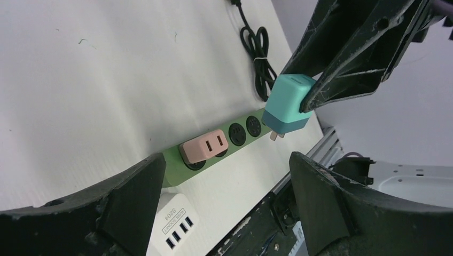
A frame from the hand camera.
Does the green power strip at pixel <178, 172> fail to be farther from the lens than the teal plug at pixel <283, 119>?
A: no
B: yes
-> A
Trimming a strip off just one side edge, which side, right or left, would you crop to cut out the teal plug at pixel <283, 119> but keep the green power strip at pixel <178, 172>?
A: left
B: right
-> B
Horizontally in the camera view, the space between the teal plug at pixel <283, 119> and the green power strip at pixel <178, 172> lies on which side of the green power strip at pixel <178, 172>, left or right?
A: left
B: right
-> B
